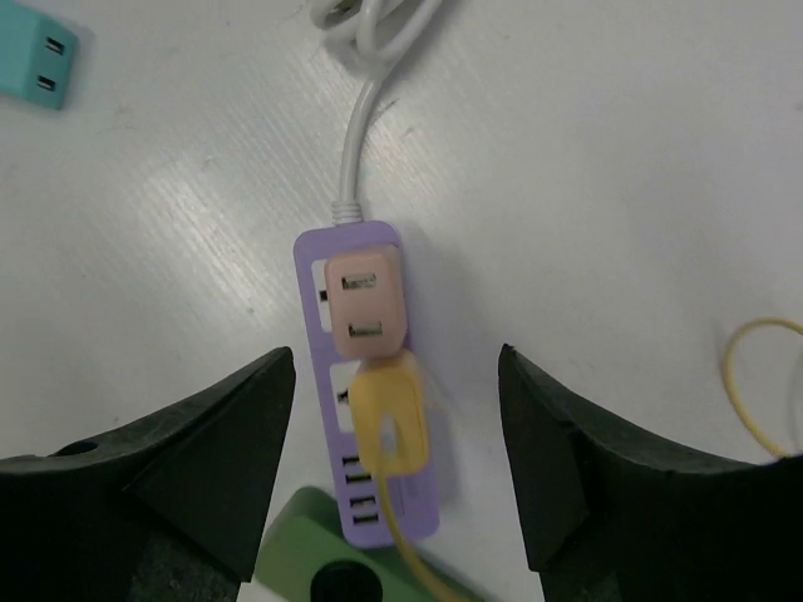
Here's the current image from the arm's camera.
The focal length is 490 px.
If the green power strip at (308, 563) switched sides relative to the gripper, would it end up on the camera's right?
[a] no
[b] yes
b

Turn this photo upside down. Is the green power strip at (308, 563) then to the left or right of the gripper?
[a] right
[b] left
a

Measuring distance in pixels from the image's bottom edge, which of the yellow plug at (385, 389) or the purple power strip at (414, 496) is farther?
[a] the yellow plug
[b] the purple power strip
a

